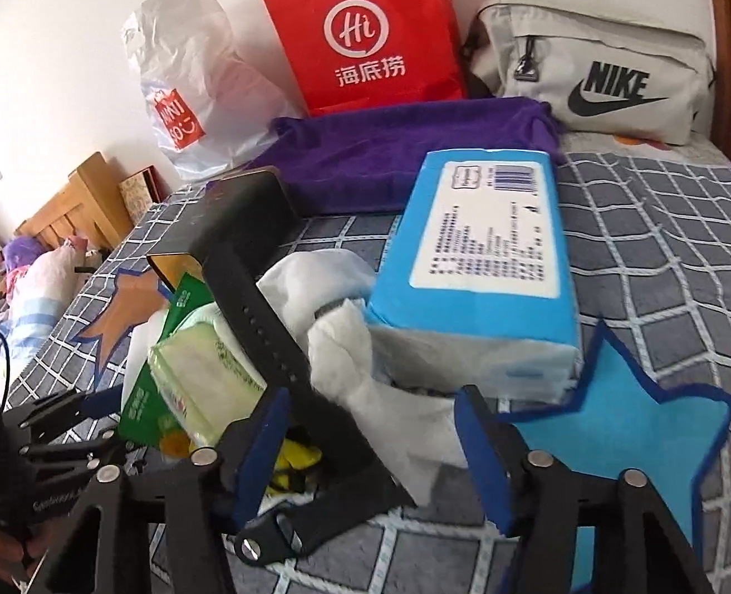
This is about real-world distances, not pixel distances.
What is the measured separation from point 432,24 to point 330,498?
0.468 metres

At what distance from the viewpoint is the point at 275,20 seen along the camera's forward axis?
1.142 feet

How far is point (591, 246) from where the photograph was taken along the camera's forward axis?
20.3 cm

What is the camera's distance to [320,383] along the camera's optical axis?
0.131 m

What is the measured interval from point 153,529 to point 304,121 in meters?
0.500

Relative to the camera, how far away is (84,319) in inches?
12.81

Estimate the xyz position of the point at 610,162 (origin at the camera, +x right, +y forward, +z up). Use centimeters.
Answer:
(25.0, 26.6, 14.0)

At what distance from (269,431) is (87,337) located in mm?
364

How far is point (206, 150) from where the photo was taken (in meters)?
0.448

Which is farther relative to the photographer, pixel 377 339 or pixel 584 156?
pixel 584 156

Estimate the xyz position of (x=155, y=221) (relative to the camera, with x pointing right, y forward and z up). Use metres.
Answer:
(-0.321, 0.446, 0.117)

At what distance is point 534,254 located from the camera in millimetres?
138

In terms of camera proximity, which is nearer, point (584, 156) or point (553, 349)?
point (553, 349)

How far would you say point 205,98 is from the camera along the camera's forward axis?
0.374 meters

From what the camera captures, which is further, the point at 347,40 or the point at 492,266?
the point at 347,40

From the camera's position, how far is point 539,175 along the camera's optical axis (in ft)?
0.582

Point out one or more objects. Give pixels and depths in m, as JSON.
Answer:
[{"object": "blue tissue pack", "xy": [483, 256], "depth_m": 0.145}, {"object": "black strap", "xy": [275, 325], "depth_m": 0.148}, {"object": "crumpled white cloth", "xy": [393, 414], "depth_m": 0.134}]

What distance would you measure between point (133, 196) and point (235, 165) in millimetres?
553
